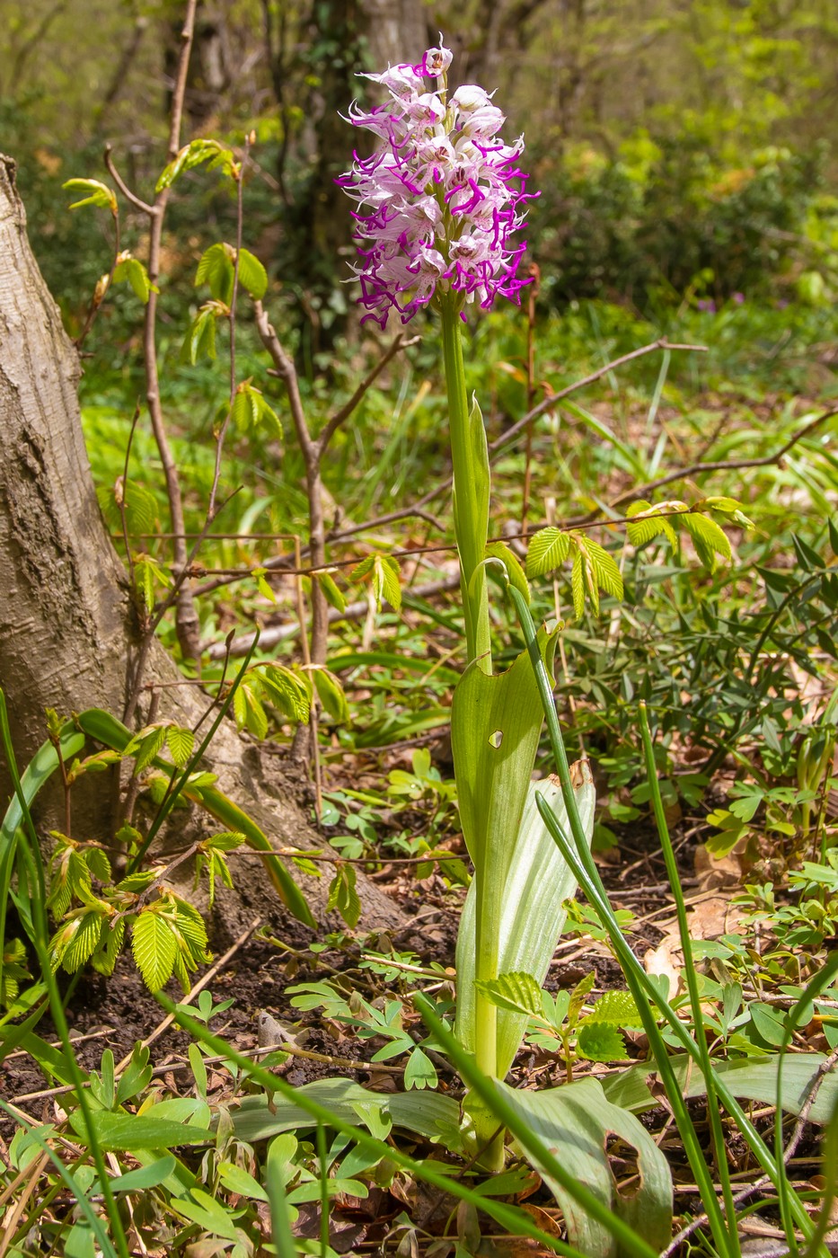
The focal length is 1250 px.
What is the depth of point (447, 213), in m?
0.393
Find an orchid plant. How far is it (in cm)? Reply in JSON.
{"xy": [498, 716], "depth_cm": 39.7}
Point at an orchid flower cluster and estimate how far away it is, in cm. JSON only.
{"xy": [436, 194], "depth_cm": 39.2}
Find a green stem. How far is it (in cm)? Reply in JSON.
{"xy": [477, 651], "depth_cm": 40.4}
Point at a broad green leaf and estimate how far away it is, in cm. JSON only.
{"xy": [524, 912], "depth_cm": 44.4}
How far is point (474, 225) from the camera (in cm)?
39.8
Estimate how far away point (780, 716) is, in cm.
58.1
